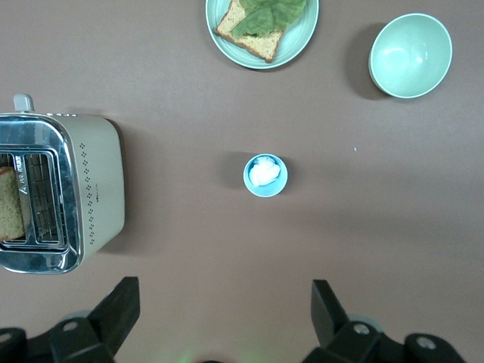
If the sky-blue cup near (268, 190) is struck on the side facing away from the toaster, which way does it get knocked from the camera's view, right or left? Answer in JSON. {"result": "left"}
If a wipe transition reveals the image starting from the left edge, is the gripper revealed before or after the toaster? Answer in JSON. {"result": "after"}
